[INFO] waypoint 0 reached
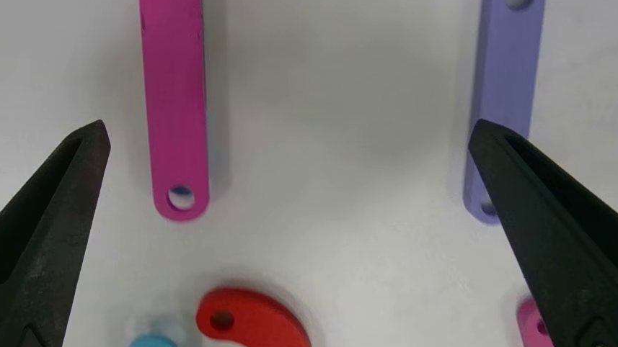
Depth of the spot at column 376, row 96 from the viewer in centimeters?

approx. 17.0 cm

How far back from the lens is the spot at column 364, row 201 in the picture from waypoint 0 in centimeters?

approx. 17.9 cm

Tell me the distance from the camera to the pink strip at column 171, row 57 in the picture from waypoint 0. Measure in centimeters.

approx. 14.7 cm

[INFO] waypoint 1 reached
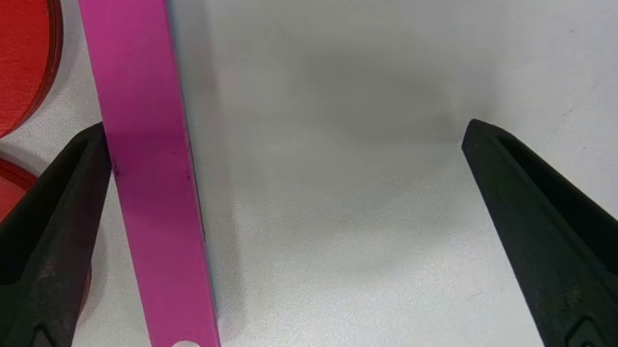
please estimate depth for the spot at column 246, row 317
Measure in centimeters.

approx. 14.6 cm

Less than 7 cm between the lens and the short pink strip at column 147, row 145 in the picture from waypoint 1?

no

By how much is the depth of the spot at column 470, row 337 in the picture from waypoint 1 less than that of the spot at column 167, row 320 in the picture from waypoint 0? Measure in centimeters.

2.7 cm

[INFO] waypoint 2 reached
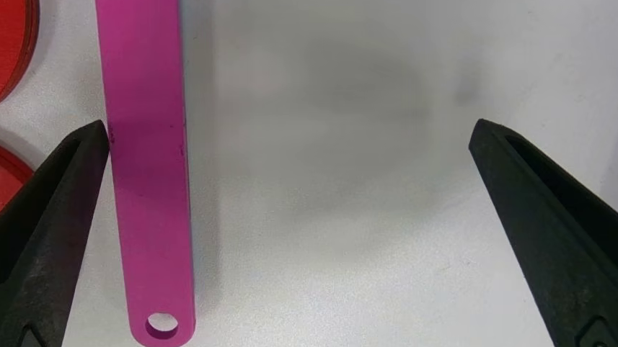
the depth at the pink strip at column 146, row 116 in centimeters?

approx. 11.7 cm

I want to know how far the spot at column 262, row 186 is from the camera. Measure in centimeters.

approx. 13.8 cm

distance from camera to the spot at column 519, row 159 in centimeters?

approx. 10.5 cm

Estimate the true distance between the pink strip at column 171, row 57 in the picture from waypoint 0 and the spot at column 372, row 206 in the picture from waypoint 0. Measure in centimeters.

approx. 9.1 cm

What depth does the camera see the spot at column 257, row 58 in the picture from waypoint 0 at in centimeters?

approx. 16.4 cm

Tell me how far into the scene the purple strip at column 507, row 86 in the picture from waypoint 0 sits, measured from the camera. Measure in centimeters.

approx. 16.6 cm

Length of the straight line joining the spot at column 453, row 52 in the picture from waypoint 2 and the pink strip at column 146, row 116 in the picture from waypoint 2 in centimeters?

approx. 8.6 cm

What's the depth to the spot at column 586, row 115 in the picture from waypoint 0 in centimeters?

approx. 17.8 cm

